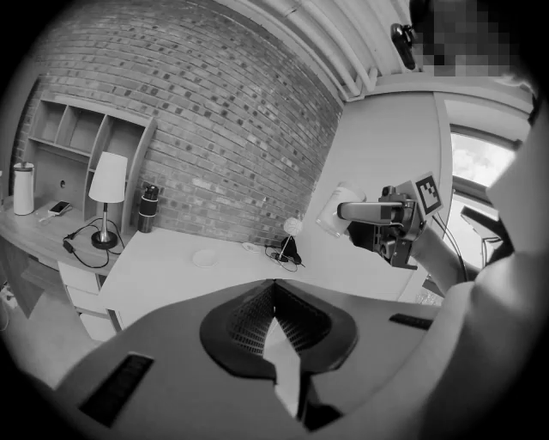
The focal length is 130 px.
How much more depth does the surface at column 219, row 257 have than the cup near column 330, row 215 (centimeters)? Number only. 49.7
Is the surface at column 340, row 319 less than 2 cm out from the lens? no
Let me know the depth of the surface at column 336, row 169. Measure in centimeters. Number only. 118.8
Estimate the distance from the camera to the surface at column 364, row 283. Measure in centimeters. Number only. 78.6
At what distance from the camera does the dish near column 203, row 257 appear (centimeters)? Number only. 61.2
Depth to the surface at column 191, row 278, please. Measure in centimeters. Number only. 45.1
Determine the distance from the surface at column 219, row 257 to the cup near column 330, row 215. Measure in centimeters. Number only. 67.8
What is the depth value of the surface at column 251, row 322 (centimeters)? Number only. 7.3
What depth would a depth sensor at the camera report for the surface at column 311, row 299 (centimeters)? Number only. 7.2
